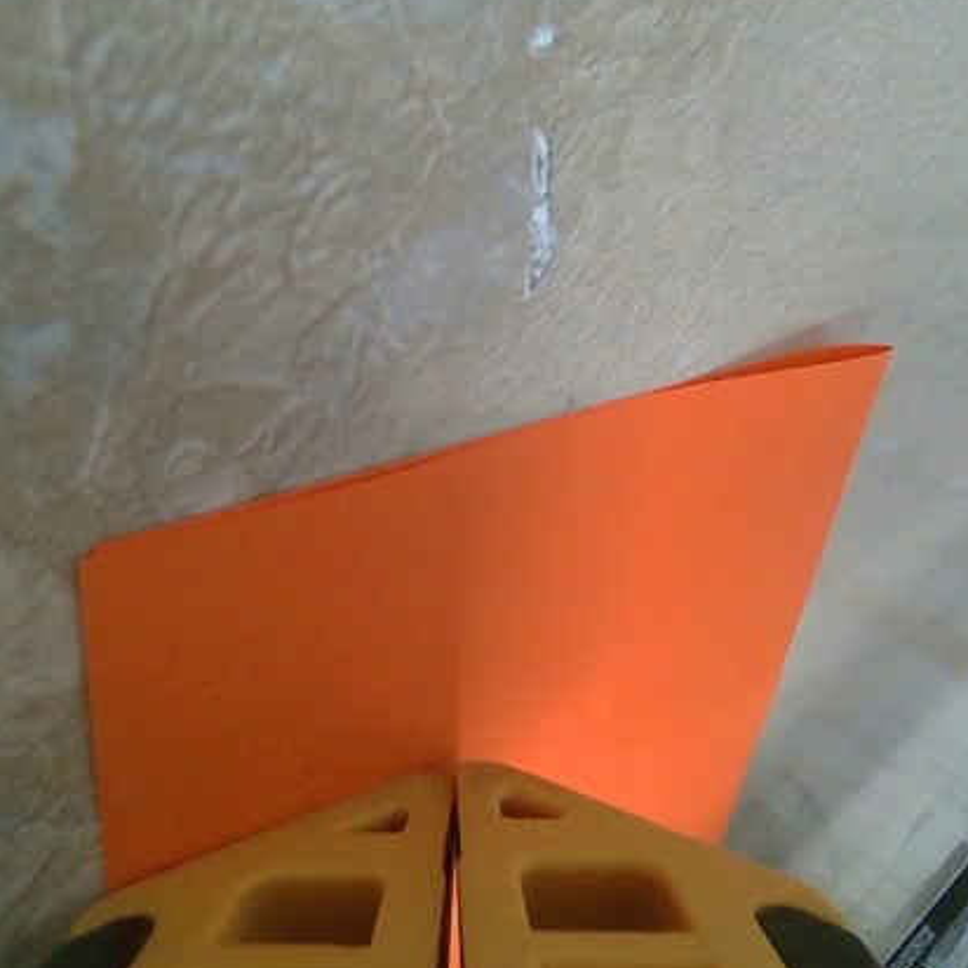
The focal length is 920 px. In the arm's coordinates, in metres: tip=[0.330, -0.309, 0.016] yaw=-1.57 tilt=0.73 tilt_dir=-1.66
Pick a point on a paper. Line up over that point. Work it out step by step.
Paper: pixel (494, 593)
Going straight down, the gripper lands at: (444, 803)
Error right in the image ~ 0.004 m
Error up in the image ~ 0.025 m
Image right, in the arm's axes = (cos(yaw), sin(yaw)) = (cos(-1.57), sin(-1.57)) = (0.001, -1.000)
Image up, in the arm's axes = (-sin(yaw), cos(yaw)) = (1.000, 0.001)
Move = error right * image right + error up * image up = 0.004 * (0.001, -1.000) + 0.025 * (1.000, 0.001) = (0.025, -0.004) m
New position = tip + move = (0.330, -0.309) + (0.025, -0.004) = (0.355, -0.313) m
Length of the move = sqrt(0.025**2 + (-0.004)**2) = 0.025 m
Lined up already (within 0.02 m)? 0.025 >= 0.02, so no
